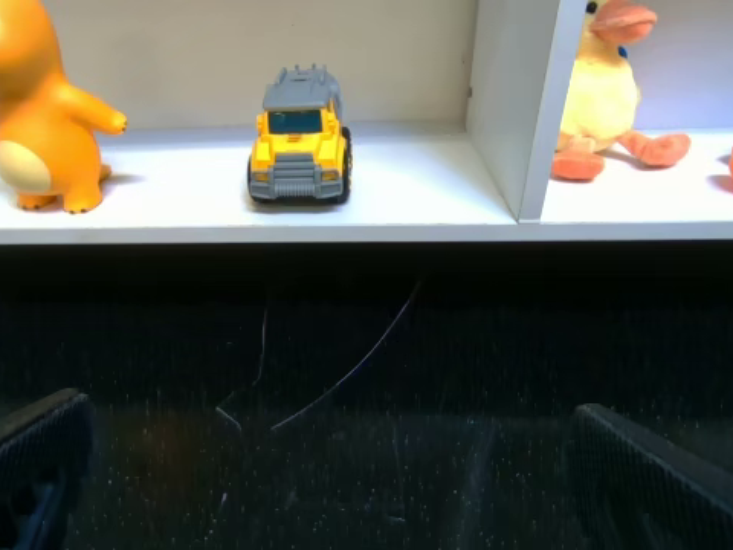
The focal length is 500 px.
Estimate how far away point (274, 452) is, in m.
0.273
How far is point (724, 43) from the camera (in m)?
0.379
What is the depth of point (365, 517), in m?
0.239
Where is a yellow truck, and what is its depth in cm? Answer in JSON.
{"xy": [301, 162], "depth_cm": 28.9}
